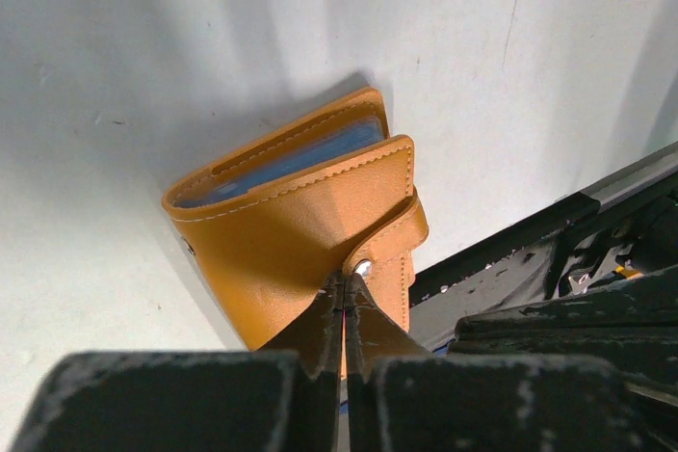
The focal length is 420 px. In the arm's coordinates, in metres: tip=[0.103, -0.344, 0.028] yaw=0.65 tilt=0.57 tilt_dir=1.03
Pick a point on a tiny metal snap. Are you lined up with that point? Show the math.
Tiny metal snap: at (365, 265)
Going straight down, the gripper lands at: (319, 253)
Offset right in the image ≈ 0.008 m
Offset up in the image ≈ 0.006 m (as if seen from straight overhead; perspective puts the point's pixel below the landing spot)
Image right, in the arm's axes = (cos(yaw), sin(yaw)) = (cos(0.65), sin(0.65)) = (0.796, 0.605)
Image up, in the arm's axes = (-sin(yaw), cos(yaw)) = (-0.605, 0.796)
Move = offset right × image right + offset up × image up = 0.008 × (0.796, 0.605) + 0.006 × (-0.605, 0.796) = (0.003, 0.010) m
Goal = tip + move = (0.103, -0.344) + (0.003, 0.010) = (0.106, -0.334) m
Length of the move = √(0.003² + 0.010²) = 0.010 m
Lined up (within 0.02 m)? 0.010 < 0.02, so yes
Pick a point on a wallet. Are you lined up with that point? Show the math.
Wallet: at (299, 209)
Going straight down, the gripper lands at: (319, 253)
Offset right in the image ≈ -0.013 m
Offset up in the image ≈ 0.035 m
Image right, in the arm's axes = (cos(yaw), sin(yaw)) = (cos(0.65), sin(0.65)) = (0.796, 0.605)
Image up, in the arm's axes = (-sin(yaw), cos(yaw)) = (-0.605, 0.796)
Move = offset right × image right + offset up × image up = -0.013 × (0.796, 0.605) + 0.035 × (-0.605, 0.796) = (-0.032, 0.020) m
Goal = tip + move = (0.103, -0.344) + (-0.032, 0.020) = (0.071, -0.324) m
Length of the move = √((-0.032)² + 0.020²) = 0.038 m
Lined up (within 0.02 m)? 0.038 ≥ 0.02, so no
